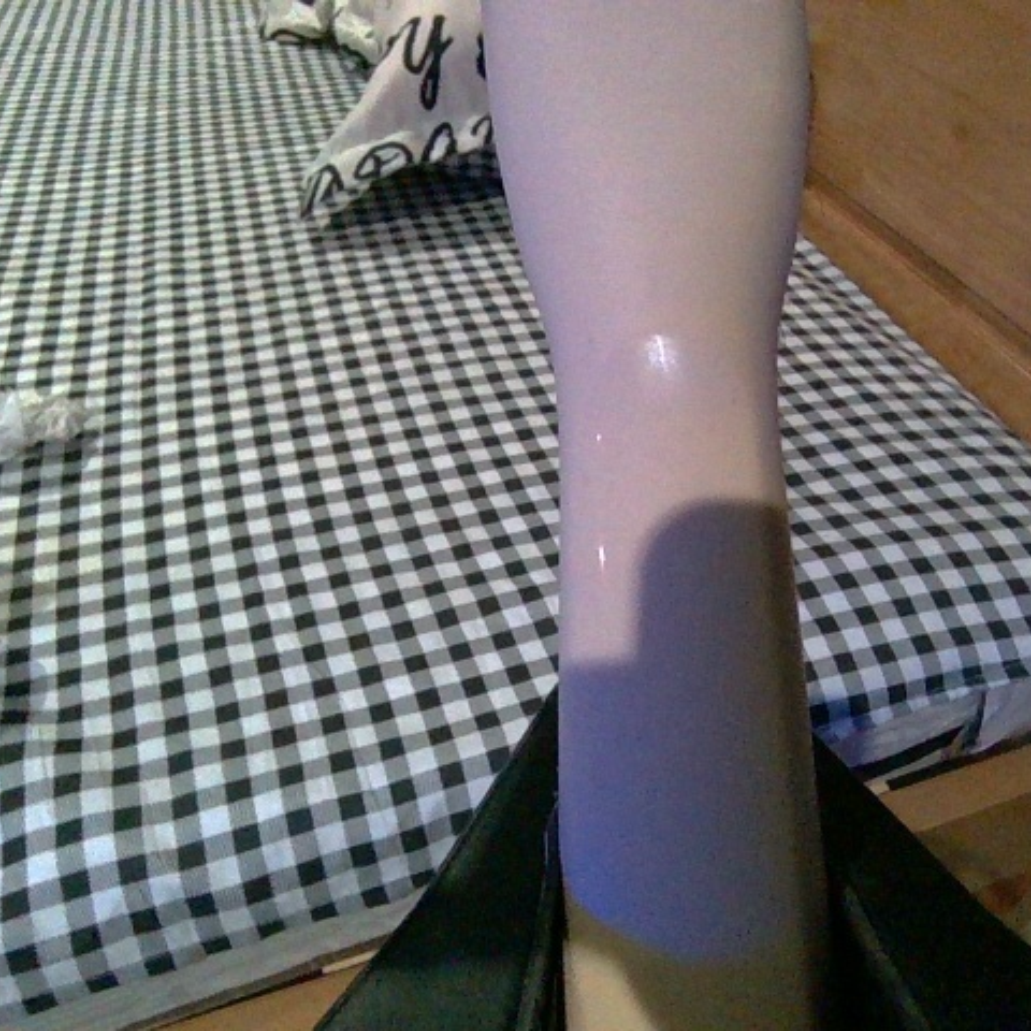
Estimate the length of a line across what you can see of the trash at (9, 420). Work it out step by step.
Physical size ~ 3.7 cm
Edges: (9, 391), (9, 458)
Apparent size = 458 - 391 = 67 px
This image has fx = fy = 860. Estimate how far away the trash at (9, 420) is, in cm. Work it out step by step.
Depth = focal length * physical size / apparent size = 860 * 3.7 / 67 = 47.5 cm
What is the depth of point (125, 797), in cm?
34.4
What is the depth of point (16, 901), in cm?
31.8
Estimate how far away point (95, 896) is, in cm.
32.3
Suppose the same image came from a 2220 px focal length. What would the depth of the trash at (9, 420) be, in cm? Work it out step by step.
Depth = focal length * physical size / apparent size = 2220 * 3.7 / 67 = 122.6 cm
